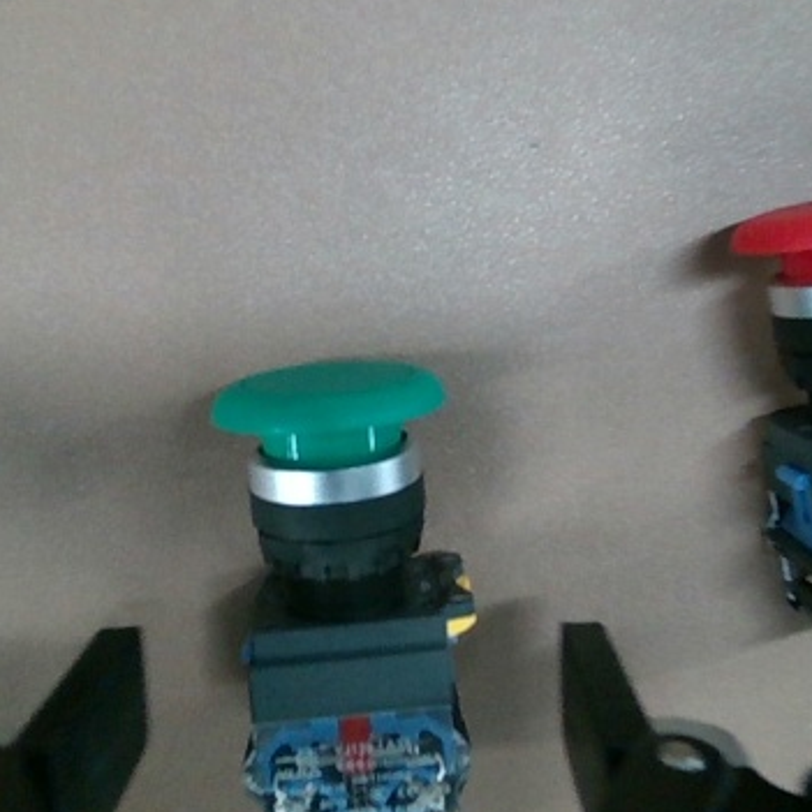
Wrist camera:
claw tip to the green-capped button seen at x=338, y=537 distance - 0.03 m
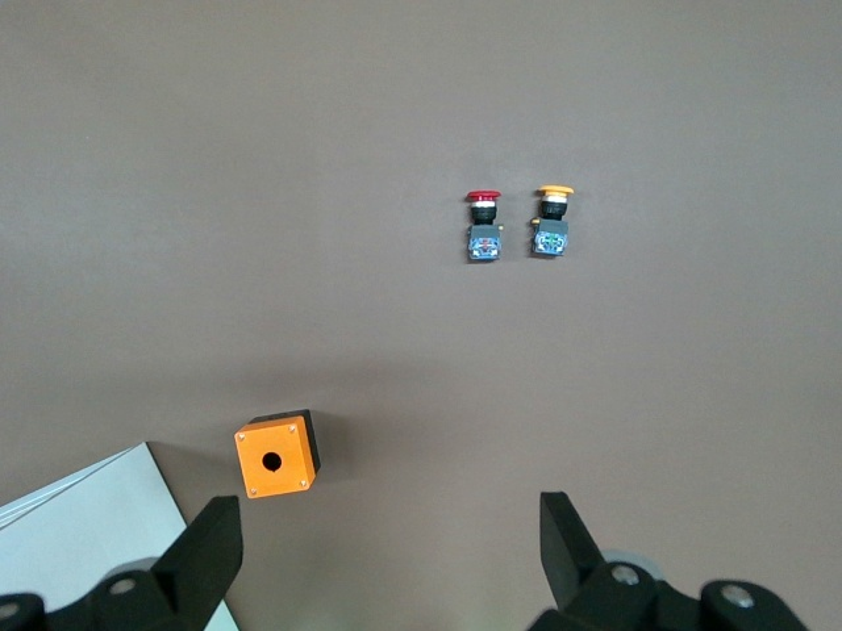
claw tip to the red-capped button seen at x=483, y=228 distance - 0.45 m
